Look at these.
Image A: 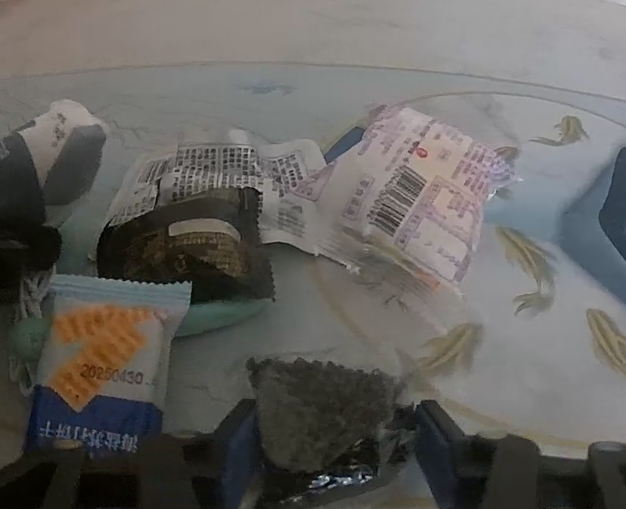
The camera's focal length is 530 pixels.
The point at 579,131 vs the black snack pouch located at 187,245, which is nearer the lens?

black snack pouch located at 187,245

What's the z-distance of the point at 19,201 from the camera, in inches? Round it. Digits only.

7

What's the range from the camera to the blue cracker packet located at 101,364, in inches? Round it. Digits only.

6

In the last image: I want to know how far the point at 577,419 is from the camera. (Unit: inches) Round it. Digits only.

6

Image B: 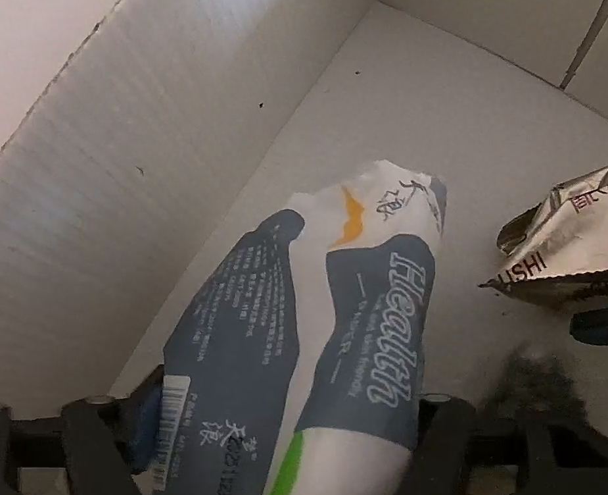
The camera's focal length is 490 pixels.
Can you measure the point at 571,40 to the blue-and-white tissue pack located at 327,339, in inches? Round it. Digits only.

6

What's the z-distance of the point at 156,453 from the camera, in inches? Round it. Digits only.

4

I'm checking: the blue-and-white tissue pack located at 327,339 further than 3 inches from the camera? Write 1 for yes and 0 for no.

1

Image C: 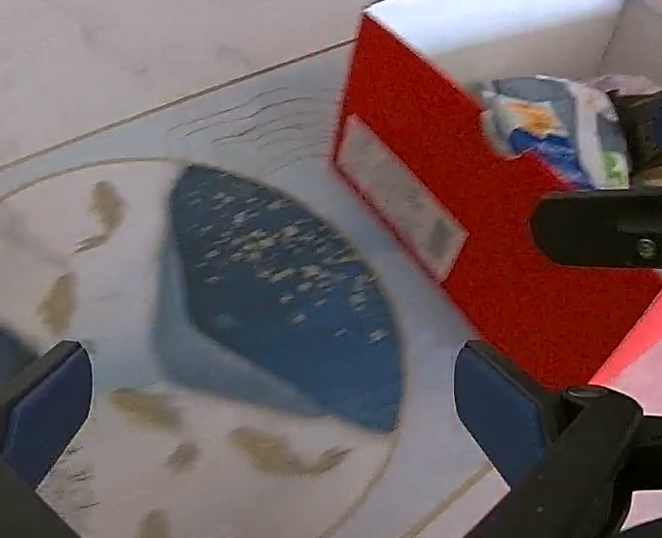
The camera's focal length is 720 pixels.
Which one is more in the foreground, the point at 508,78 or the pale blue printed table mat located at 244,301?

pale blue printed table mat located at 244,301

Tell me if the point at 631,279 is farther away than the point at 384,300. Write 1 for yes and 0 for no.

0

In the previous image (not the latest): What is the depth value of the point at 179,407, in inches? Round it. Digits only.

4

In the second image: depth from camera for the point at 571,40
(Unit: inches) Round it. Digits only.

6

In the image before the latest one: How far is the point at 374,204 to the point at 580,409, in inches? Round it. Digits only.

4

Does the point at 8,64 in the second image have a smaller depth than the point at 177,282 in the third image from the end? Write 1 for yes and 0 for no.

0

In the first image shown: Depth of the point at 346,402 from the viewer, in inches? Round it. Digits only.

5

